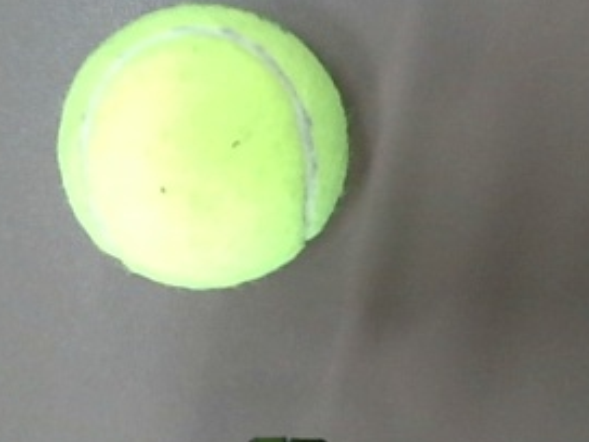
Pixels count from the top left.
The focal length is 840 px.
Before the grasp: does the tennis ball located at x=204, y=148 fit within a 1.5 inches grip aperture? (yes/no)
No

